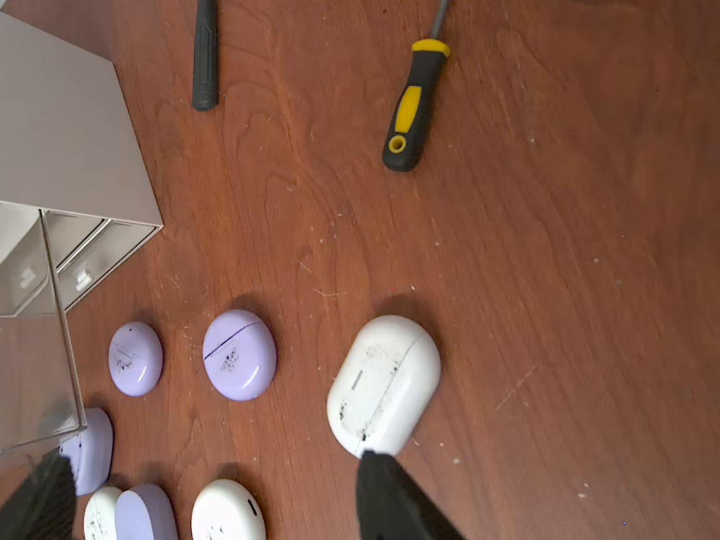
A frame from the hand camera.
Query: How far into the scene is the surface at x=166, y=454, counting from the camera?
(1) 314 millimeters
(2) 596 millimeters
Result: 1
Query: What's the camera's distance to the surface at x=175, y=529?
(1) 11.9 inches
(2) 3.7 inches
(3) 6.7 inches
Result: 1
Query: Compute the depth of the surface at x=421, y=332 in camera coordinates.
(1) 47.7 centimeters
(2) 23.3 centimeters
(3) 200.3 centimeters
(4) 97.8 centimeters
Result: 2
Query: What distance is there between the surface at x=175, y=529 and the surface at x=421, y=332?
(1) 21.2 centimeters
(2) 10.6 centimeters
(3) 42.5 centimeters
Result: 1
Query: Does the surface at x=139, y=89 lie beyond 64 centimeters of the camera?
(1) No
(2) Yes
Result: 1
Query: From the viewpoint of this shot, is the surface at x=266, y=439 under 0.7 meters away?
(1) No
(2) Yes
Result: 2
